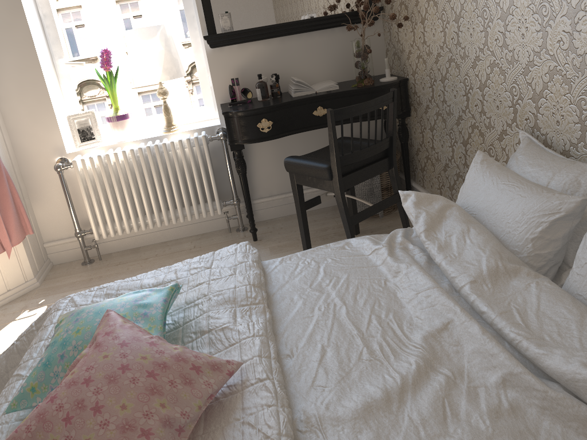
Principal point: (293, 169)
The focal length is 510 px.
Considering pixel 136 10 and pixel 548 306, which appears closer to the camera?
pixel 548 306

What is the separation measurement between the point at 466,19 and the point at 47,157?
8.15 ft

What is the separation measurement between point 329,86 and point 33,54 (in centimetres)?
172

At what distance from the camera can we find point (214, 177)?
3.16 meters

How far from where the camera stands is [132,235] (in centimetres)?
328

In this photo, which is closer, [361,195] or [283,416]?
[283,416]

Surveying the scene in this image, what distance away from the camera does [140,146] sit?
302 centimetres

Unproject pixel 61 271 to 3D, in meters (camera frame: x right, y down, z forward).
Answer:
(-1.44, 0.63, 3.13)

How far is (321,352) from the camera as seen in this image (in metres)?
1.23

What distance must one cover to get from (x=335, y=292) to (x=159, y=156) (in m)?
1.85

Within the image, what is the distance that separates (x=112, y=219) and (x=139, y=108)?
2.46 ft

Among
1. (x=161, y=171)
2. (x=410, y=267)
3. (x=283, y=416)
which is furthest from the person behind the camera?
(x=161, y=171)

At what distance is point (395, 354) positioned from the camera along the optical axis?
1.18 metres

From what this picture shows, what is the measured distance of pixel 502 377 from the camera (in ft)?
3.35

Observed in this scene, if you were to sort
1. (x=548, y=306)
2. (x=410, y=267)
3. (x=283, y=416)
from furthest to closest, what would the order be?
(x=410, y=267) → (x=548, y=306) → (x=283, y=416)

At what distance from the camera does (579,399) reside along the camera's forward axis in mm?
961

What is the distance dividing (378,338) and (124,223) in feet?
7.31

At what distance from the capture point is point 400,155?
3.13 meters

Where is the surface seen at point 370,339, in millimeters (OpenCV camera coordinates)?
(191, 421, 1250)

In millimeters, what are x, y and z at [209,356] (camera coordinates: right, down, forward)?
(-183, 407, 1101)

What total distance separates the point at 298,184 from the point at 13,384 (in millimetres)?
1576

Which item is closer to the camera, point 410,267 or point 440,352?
point 440,352

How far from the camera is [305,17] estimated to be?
3.11 meters
